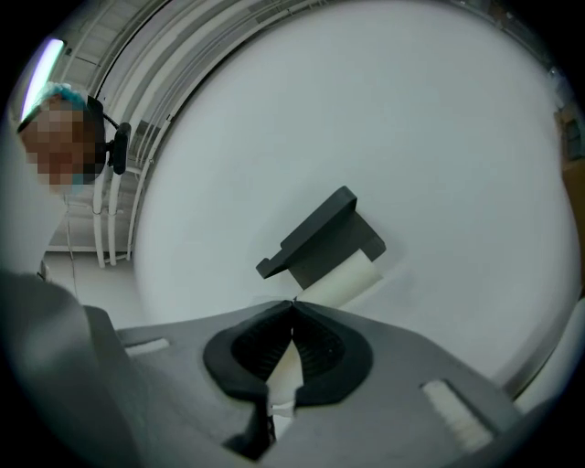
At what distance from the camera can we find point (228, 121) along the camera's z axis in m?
0.435

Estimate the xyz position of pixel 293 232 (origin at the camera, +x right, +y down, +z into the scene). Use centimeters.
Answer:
(0.0, 0.1, 18.4)

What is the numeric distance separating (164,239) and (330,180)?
891 mm

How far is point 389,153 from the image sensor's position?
22.0cm

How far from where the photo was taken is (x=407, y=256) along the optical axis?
7.98 inches

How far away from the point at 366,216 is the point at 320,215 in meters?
0.120

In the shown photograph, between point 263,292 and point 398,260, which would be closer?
point 398,260

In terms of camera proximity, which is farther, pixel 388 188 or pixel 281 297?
pixel 281 297

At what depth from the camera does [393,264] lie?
0.694 feet

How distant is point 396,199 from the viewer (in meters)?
0.215

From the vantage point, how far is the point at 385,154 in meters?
0.223

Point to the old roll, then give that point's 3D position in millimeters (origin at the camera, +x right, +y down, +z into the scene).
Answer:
(349, 280), at (70, 60, 159)

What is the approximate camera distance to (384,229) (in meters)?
0.222

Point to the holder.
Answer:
[320,239]

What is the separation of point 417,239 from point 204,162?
28.08 inches

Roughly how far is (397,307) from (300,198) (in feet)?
0.954

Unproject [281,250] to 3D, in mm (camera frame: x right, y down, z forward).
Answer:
(-16, 26, 191)

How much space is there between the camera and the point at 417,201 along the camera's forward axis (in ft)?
0.651

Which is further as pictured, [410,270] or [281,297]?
[281,297]
